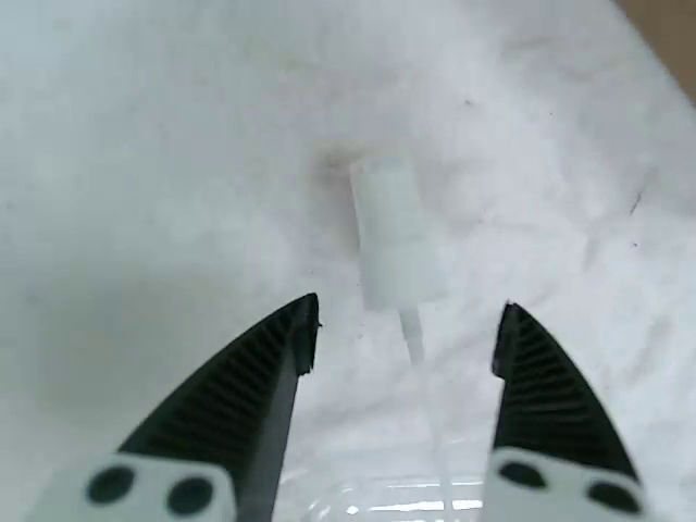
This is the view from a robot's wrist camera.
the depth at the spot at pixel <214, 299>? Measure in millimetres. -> 159 millimetres
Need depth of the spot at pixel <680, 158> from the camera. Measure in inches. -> 6.1 inches
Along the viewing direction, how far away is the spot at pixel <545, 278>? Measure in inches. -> 6.2 inches
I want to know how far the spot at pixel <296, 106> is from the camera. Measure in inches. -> 6.0 inches
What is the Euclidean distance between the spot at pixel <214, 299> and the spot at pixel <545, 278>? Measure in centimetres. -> 10.7 centimetres
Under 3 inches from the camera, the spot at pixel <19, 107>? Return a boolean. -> false
